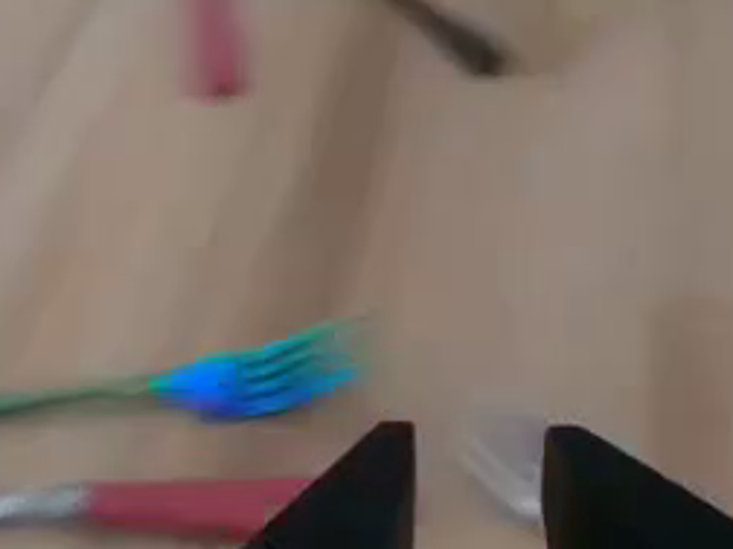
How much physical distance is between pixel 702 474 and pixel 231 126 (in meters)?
0.22

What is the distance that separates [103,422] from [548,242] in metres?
0.17

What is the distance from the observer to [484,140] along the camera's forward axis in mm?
379

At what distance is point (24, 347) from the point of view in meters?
0.32

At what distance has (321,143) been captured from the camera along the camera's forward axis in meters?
0.38

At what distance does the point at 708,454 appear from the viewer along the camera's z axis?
0.968 ft

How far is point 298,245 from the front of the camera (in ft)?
1.14

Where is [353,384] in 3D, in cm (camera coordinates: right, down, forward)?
(-0.4, 3.7, 31.2)

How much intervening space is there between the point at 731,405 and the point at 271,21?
0.25 meters

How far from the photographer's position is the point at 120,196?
0.36 metres

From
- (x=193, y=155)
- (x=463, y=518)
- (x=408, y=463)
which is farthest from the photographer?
(x=193, y=155)

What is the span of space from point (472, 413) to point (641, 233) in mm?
102

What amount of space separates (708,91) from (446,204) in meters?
0.13

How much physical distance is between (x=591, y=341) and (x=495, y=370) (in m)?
0.04

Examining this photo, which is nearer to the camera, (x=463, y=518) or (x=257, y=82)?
(x=463, y=518)

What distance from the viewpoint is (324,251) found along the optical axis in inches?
13.59

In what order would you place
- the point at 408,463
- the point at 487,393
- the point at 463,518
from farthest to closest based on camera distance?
the point at 487,393 → the point at 463,518 → the point at 408,463

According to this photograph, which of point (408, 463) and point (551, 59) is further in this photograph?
point (551, 59)

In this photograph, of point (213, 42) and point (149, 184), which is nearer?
point (149, 184)

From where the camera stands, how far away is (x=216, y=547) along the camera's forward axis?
0.28 metres

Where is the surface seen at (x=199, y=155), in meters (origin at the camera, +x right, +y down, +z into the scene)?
(-0.065, -0.046, 0.374)

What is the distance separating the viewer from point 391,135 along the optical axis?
14.98 inches

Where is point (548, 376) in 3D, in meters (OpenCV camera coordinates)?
(0.061, 0.034, 0.313)
